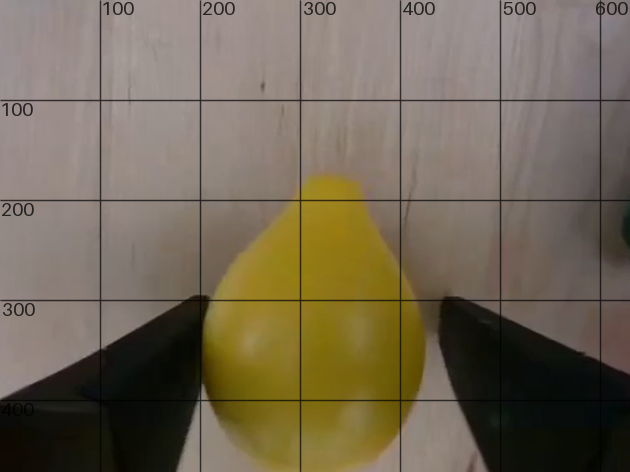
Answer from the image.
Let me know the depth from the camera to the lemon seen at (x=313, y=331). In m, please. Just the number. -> 0.078
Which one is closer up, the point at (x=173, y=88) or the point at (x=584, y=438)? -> point at (x=584, y=438)
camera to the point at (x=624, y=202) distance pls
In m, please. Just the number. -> 0.109
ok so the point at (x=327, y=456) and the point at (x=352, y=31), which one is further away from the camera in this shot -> point at (x=352, y=31)
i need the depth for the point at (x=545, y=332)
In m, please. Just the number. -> 0.113
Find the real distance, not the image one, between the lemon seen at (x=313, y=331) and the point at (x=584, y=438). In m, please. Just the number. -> 0.041
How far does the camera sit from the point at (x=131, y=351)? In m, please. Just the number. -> 0.072
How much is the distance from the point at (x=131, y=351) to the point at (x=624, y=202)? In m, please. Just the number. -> 0.112
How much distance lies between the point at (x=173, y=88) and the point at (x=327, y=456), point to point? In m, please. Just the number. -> 0.087
